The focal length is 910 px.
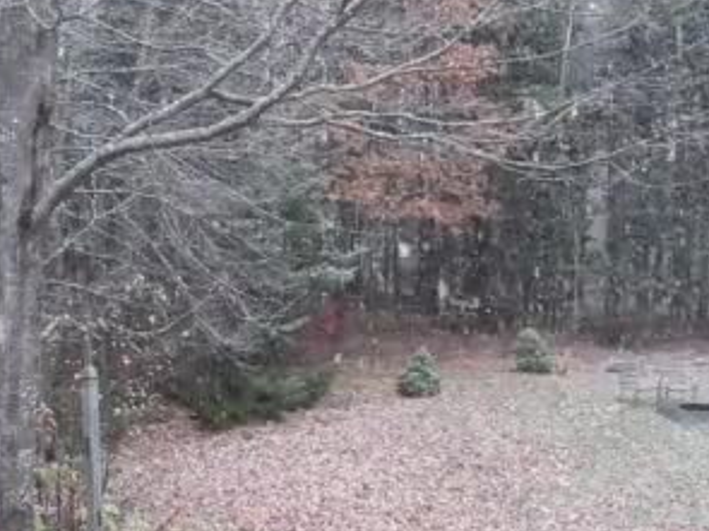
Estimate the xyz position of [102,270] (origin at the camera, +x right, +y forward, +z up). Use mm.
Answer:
(-2870, 10236, -58)

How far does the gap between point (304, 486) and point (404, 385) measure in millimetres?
5171

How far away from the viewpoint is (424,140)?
3.38 m

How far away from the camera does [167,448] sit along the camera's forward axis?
35.6ft

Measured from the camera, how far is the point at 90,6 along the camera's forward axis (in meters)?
6.00

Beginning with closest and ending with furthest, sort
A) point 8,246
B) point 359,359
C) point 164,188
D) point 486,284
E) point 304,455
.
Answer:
point 8,246 → point 164,188 → point 304,455 → point 359,359 → point 486,284

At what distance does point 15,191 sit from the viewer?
3.51 meters

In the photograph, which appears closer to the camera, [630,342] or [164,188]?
[164,188]

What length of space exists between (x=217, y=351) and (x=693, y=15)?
45.0ft

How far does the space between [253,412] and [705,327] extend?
1273 centimetres

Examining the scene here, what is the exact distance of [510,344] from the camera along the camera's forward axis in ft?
61.6

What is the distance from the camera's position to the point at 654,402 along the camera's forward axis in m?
13.4

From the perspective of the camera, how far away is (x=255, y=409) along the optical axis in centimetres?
1210

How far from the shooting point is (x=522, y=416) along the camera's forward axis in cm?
1248

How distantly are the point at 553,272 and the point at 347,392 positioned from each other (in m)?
7.55

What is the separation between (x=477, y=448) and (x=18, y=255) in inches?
316

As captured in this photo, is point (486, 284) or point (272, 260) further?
point (486, 284)

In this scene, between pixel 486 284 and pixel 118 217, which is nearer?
pixel 118 217

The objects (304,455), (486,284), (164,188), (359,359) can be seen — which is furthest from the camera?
(486,284)

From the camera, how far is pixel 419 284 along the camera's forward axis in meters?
19.9

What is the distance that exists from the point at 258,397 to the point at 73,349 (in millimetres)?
3093

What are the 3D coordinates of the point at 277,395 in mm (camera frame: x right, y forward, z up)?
(-1049, 12237, -1764)

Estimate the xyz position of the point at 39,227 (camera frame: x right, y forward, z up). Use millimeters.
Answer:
(-1240, 3544, 150)
